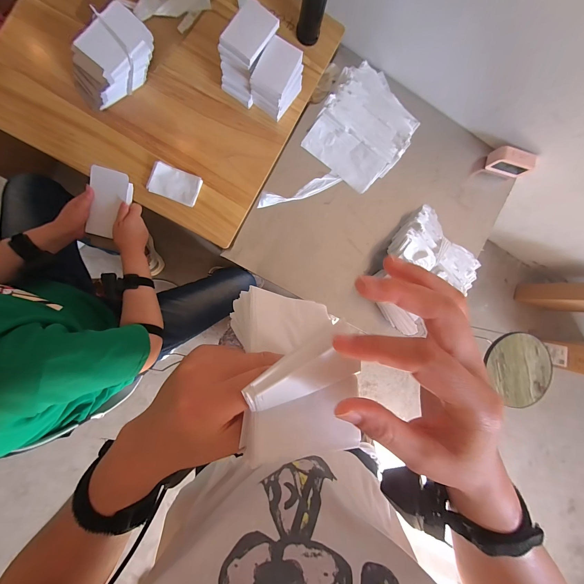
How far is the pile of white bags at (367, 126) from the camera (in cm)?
87.7
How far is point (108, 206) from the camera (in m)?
0.628
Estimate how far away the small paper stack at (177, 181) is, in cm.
76.3
